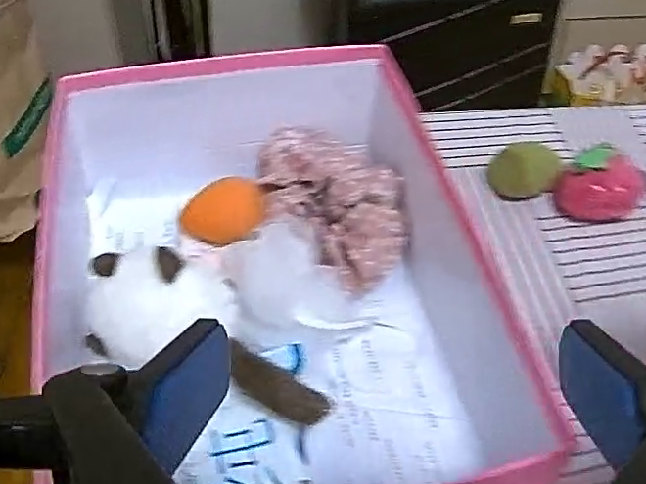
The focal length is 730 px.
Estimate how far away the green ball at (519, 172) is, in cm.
49.3
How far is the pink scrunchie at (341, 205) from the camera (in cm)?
44.9
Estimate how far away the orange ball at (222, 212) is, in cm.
42.5
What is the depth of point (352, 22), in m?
0.993
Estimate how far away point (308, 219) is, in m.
0.424
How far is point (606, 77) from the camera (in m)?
1.393
